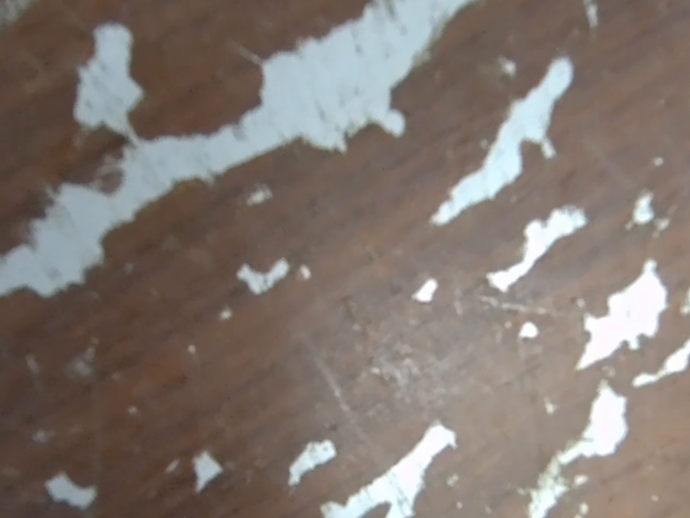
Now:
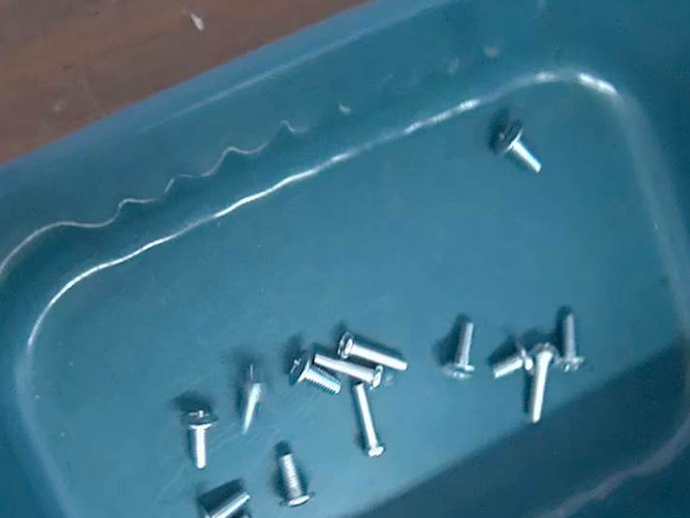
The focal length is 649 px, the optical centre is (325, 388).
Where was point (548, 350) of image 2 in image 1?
out of view
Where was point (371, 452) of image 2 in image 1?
out of view
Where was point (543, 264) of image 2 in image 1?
out of view
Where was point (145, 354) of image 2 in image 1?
out of view
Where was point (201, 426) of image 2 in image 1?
out of view
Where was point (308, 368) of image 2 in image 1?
out of view
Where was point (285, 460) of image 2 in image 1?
out of view
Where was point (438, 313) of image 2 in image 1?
out of view
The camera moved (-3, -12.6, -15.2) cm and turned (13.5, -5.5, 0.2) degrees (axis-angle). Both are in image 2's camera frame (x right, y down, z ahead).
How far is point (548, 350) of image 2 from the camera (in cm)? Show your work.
Match in image 1: out of view, so can't triangulate
Estimated depth ≈ 21.8 cm
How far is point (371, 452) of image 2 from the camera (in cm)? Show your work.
Match in image 1: out of view, so can't triangulate
Estimated depth ≈ 21.2 cm
